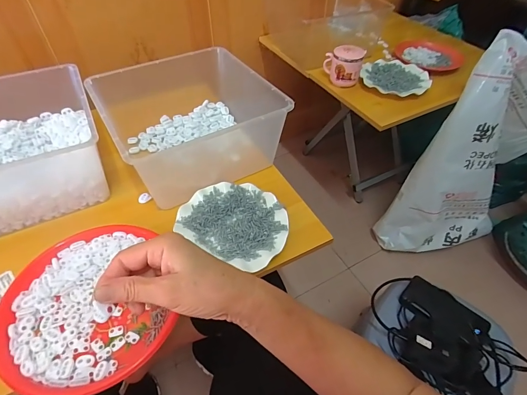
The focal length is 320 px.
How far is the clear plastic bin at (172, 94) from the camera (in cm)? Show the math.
Opposite edges: (124, 161), (284, 93)
Real span ≈ 33.6 cm
Span in the image = √((284 − 124)² + (161 − 93)²) = 174 px
Distance = focal length × real span / span in the image = 320 × 33.6 / 174 = 61.8 cm
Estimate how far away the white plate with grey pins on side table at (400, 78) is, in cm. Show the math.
Opposite edges: (360, 71), (431, 84)
Real span ≈ 19.9 cm
Span in the image = √((431 − 360)² + (84 − 71)²) = 72 px
Distance = focal length × real span / span in the image = 320 × 19.9 / 72 = 88.4 cm
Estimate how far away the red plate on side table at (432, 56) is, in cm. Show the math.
Opposite edges: (394, 48), (461, 64)
Real span ≈ 21.2 cm
Span in the image = √((461 − 394)² + (64 − 48)²) = 69 px
Distance = focal length × real span / span in the image = 320 × 21.2 / 69 = 98.3 cm
